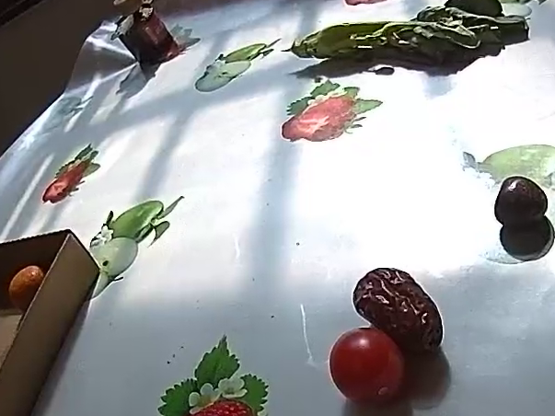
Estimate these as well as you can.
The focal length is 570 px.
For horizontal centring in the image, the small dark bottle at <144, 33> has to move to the right.
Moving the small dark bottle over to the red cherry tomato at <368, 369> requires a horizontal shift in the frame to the right.
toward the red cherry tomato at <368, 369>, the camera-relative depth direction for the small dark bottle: closer
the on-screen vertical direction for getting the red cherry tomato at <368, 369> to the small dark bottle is up
